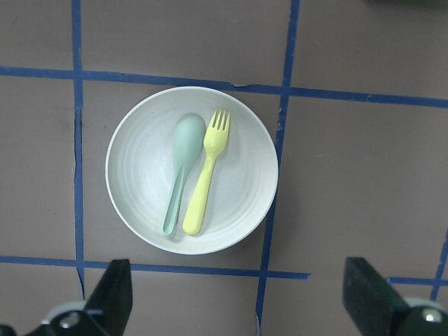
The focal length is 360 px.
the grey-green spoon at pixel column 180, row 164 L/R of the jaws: Left
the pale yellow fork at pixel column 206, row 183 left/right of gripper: Left
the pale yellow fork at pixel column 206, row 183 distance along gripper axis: 26 centimeters
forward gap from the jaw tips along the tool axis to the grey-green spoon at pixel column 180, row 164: 26 centimeters
